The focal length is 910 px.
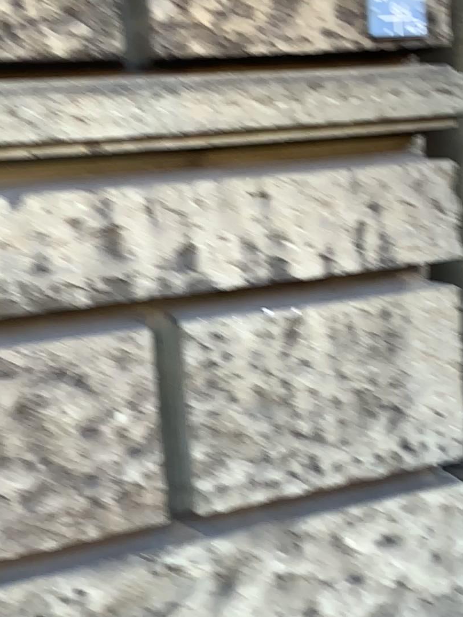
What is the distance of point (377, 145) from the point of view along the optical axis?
2144mm

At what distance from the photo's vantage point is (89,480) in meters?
1.98

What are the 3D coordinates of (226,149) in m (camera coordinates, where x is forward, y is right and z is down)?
(2.01, -0.01, -0.35)

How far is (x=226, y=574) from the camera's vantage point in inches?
83.5

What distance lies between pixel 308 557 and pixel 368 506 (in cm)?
19

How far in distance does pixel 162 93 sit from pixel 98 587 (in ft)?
3.54

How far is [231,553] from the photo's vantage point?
2122 mm

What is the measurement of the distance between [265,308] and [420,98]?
1.98ft

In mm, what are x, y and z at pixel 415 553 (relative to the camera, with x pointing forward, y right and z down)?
(2260, 457, 606)

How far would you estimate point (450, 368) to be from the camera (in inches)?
88.7

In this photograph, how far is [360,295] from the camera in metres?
2.18

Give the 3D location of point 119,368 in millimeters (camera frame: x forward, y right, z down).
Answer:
(1974, -239, 128)

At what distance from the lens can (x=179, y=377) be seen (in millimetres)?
2021

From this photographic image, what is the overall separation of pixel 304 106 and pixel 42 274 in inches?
26.4

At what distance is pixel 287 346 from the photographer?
2.08 m

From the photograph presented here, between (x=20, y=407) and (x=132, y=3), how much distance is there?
34.2 inches

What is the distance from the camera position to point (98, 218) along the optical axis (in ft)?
6.27
